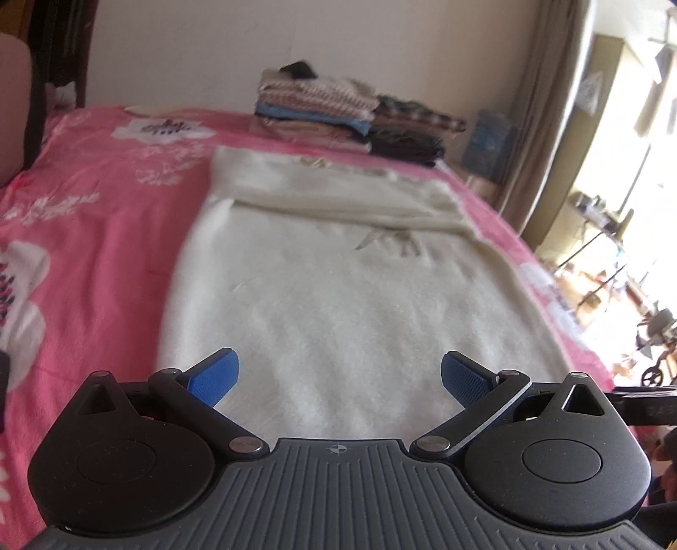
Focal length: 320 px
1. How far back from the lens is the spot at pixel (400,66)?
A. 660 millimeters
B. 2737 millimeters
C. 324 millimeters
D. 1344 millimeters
D.
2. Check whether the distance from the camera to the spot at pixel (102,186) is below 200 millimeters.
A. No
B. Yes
A.
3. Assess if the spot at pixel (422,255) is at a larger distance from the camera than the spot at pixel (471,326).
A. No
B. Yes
B.
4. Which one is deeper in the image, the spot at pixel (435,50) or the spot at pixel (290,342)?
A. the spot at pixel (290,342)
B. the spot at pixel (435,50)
B.
